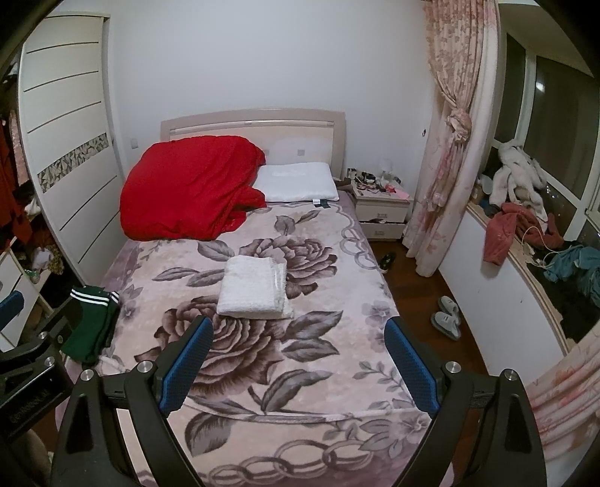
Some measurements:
Need depth of the folded white fluffy garment at column 255, row 287 from the camera. Report lengths in m. Reply in plain English.
Answer: In camera coordinates, the folded white fluffy garment at column 255, row 287 has a depth of 0.852 m.
For the point at column 247, row 67 and the point at column 155, row 316, which is farther from the camera? Reply in plain English.
Answer: In terms of distance to the camera, between the point at column 247, row 67 and the point at column 155, row 316 the larger belongs to the point at column 247, row 67.
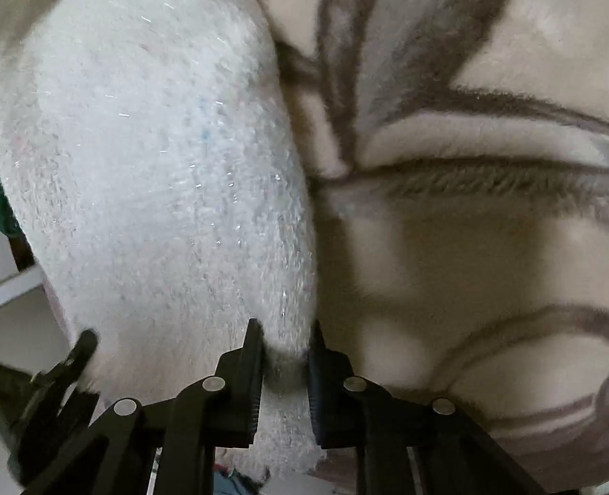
Need depth of the point at column 305, row 340 from the camera. Report lengths in m. Reply in plain English.
Answer: In camera coordinates, the point at column 305, row 340 has a depth of 0.100 m.
For the point at column 256, row 318 and the point at column 214, row 396, which is farther from the camera? Reply in plain English.
Answer: In terms of distance to the camera, between the point at column 256, row 318 and the point at column 214, row 396 the larger belongs to the point at column 256, row 318.
